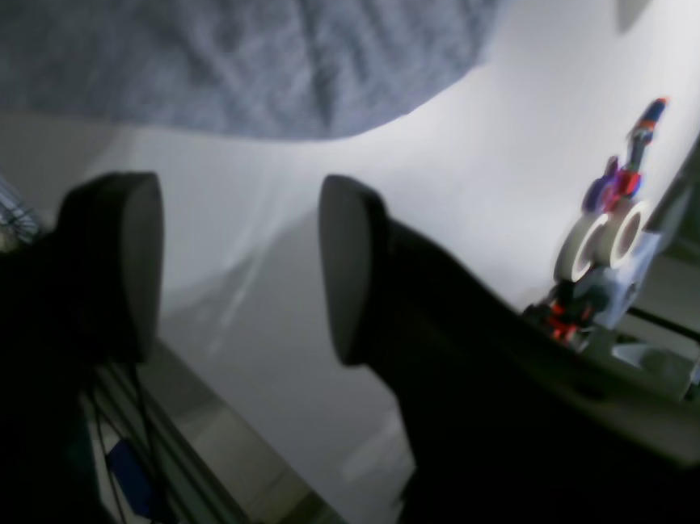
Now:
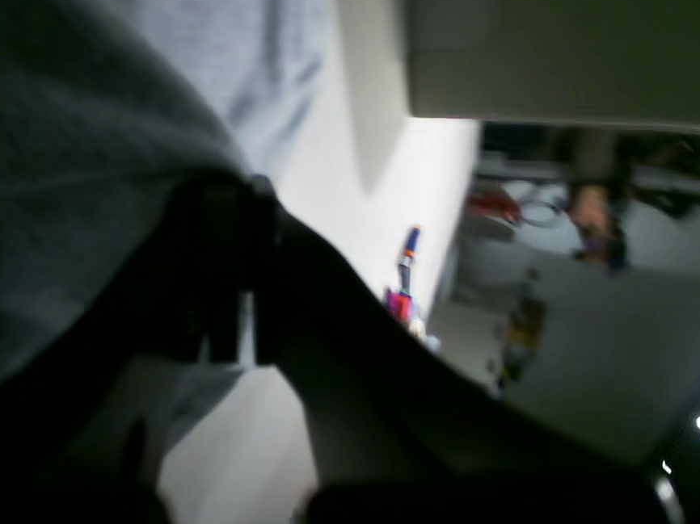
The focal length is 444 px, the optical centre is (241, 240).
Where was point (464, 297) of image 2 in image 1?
[687, 252]
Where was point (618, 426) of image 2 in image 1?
out of view
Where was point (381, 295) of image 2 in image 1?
[604, 167]
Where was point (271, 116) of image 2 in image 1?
out of view
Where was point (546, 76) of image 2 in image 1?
out of view
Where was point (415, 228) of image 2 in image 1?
[662, 100]
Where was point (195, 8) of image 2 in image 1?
out of view
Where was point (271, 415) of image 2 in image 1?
[490, 220]
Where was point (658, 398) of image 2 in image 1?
out of view
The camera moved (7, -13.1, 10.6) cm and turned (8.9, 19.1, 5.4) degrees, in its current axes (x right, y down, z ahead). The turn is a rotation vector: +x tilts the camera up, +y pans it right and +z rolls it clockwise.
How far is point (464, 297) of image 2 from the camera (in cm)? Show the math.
In image 1: (687, 252)
Lens distortion: too large to triangulate
Estimated depth ≈ 453.4 cm
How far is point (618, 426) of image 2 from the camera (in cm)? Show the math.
In image 1: out of view, so can't triangulate
Estimated depth ≈ 430.7 cm
